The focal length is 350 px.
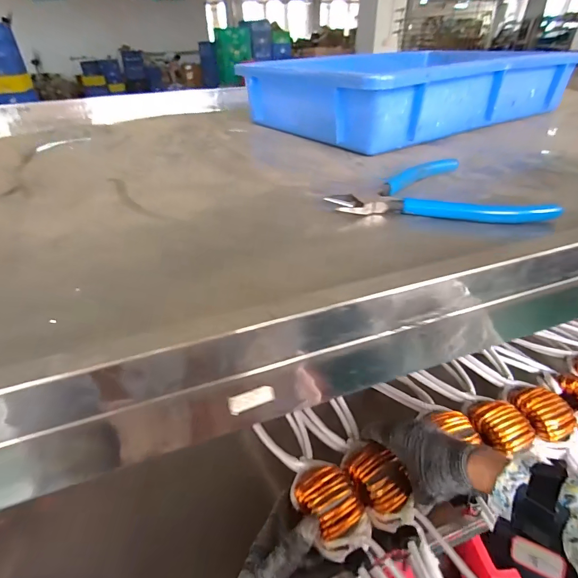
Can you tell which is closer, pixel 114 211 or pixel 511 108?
pixel 114 211

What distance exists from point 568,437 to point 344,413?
29.7 centimetres

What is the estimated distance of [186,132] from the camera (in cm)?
51.0

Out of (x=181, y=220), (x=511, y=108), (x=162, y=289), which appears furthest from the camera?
(x=511, y=108)

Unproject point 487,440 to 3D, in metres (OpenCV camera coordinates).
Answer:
(0.259, 0.197, 0.460)

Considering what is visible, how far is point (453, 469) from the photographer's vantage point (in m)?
0.35

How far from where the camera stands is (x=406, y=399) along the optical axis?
1.688 feet

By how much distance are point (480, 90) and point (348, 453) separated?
0.48m

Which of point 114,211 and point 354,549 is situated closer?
point 114,211

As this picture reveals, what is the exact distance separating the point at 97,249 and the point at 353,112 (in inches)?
10.91

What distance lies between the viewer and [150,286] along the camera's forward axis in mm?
194

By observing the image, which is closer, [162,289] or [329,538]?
[162,289]

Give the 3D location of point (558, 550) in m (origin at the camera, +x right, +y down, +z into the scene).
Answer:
(0.227, 0.220, 0.298)

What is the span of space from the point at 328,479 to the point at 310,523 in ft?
0.18

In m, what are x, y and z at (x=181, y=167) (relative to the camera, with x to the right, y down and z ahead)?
(-0.114, -0.128, 0.366)

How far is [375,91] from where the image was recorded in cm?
33.0

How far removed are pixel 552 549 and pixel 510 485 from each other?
61mm

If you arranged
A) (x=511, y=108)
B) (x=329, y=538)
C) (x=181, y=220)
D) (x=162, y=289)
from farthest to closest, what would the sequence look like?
(x=511, y=108) > (x=329, y=538) > (x=181, y=220) > (x=162, y=289)

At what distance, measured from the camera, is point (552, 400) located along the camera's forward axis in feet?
1.60

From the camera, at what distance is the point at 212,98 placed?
2.691ft

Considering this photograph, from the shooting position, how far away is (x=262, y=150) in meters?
0.40

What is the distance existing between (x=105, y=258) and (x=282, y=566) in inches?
12.87

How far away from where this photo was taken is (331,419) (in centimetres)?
54.1
